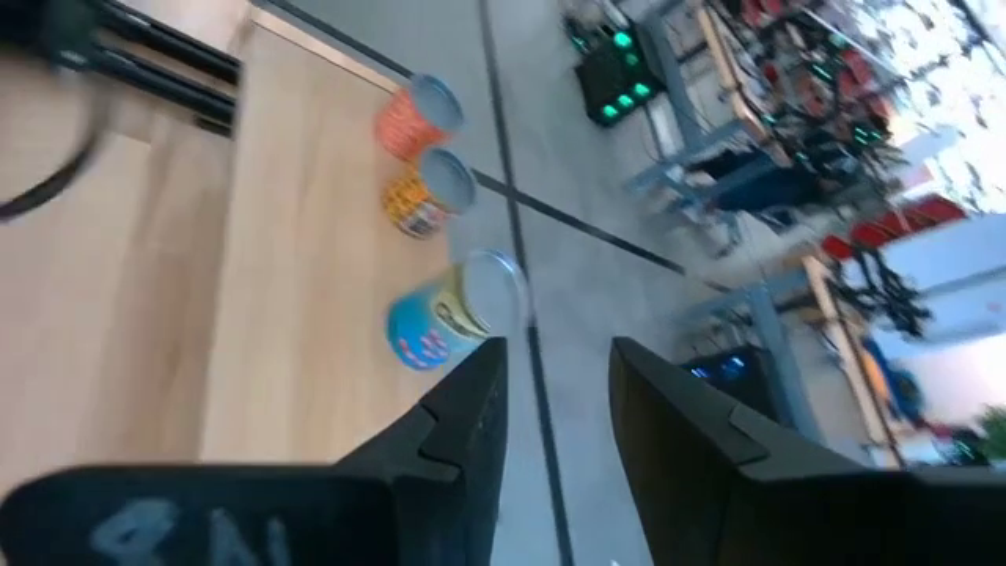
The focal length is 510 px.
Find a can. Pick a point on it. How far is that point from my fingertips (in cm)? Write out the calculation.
Where the fingertips would meet: pixel (551, 364), depth ≈ 10.9 cm
Can: pixel (466, 307), depth ≈ 34.6 cm
Ahead = object depth - fingertip depth = 34.6 - 10.9 = 23.7 cm
Right of the fingertips ≈ -3.5 cm
Down from the fingertips ≈ 0.1 cm
Distance = √(ahead² + right² + down²) = √(23.7² + (-3.5)² + 0.1²) = 24.0 cm
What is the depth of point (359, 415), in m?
0.360
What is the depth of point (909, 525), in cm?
3.6
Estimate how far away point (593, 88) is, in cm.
360.9
